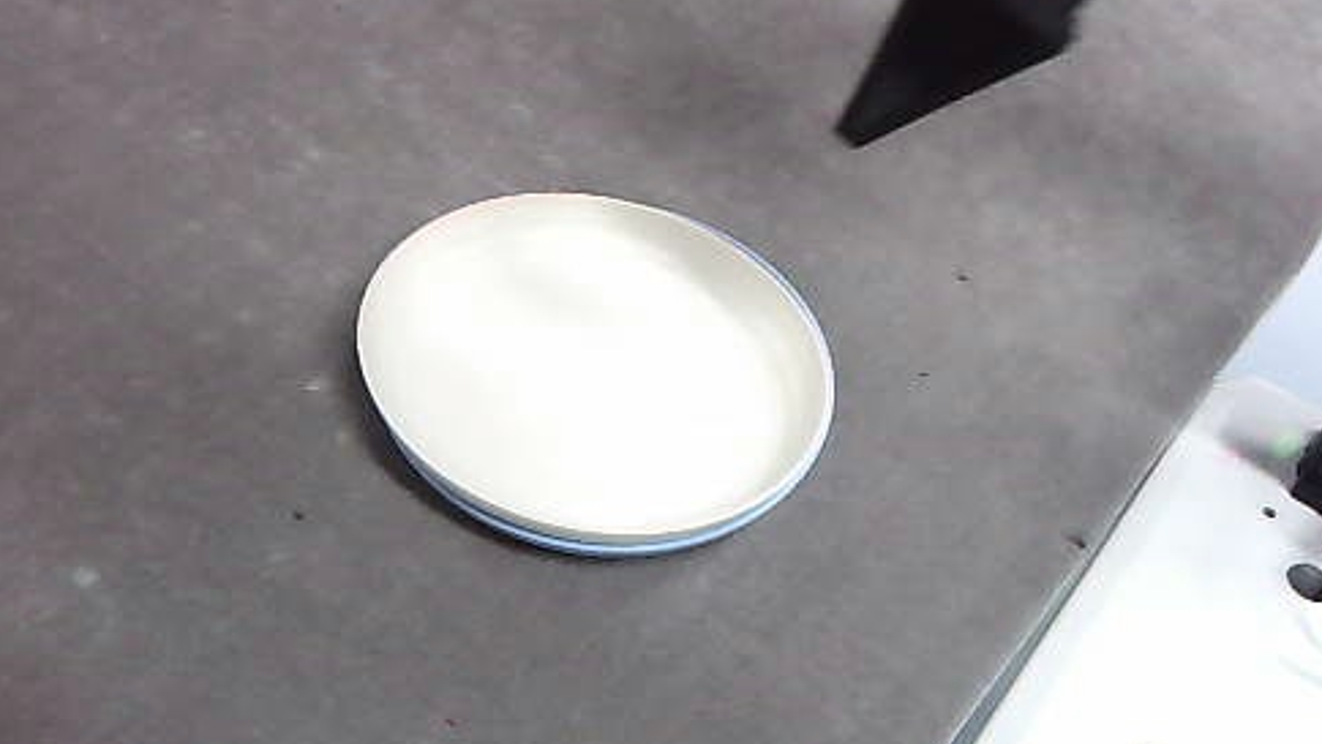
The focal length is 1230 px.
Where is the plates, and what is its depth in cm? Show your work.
Position in the image: (595, 369)
Edge pixels: (361, 376), (832, 376)
Size in the image = 832 - 361 = 471 px
Actual size ≈ 20.0 cm
Depth = focal length * actual size / size in the image = 1230 * 20.0 / 471 = 52.2 cm
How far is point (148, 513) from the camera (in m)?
0.486
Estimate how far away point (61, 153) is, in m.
0.595
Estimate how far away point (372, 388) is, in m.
0.505
